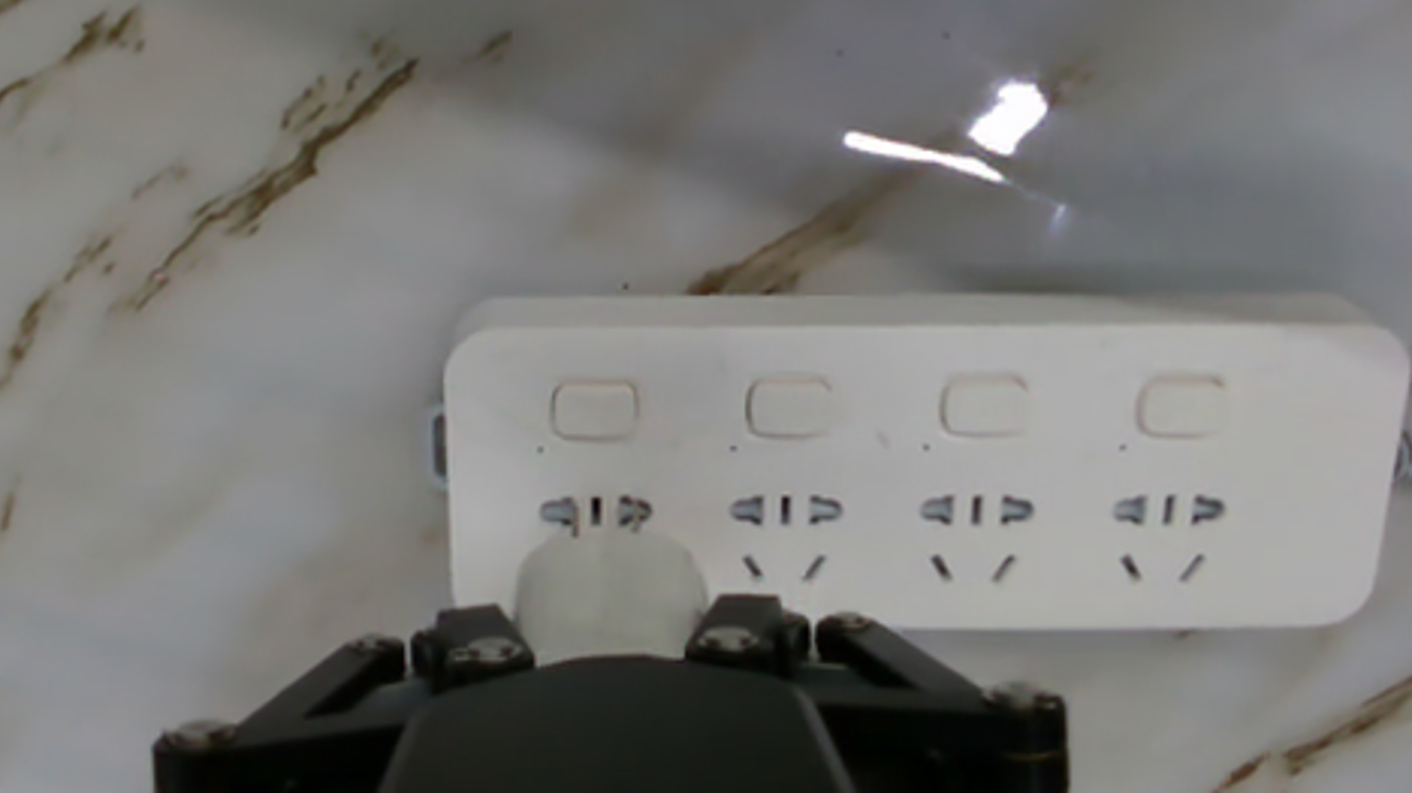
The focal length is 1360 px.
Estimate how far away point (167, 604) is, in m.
0.340
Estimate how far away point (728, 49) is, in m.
0.302
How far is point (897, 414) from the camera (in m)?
0.296
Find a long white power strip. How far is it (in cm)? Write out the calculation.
Position in the image: (924, 459)
Edges: (451, 461), (1392, 461)
Apparent span = 1392 − 451 = 941 px
True span ≈ 20.6 cm
Depth = focal length × true span / apparent span = 1360 × 20.6 / 941 = 29.8 cm
